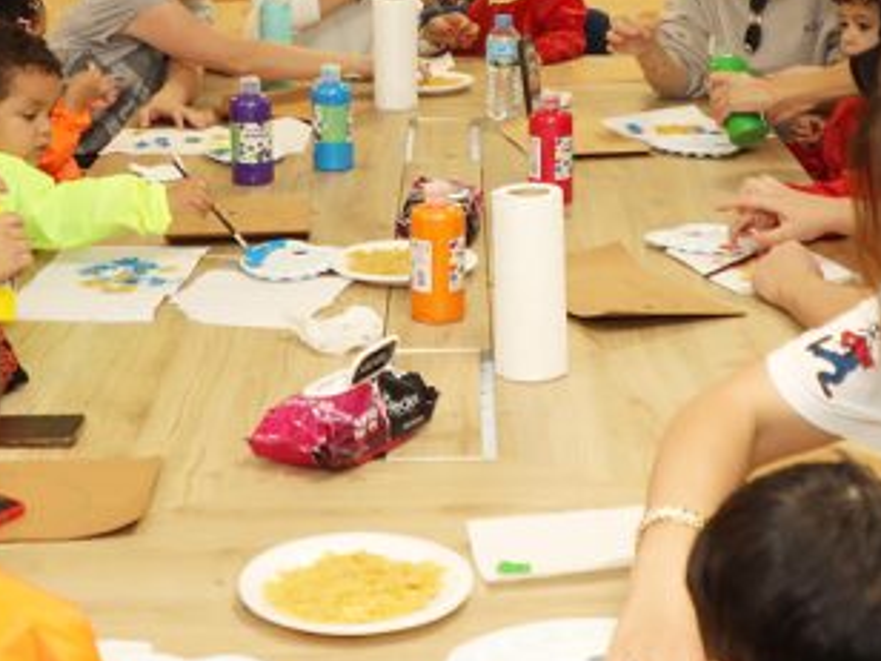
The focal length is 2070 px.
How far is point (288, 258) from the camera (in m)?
3.03
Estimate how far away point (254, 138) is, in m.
3.61
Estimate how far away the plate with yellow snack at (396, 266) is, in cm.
299.4
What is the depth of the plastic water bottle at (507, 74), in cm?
426.6
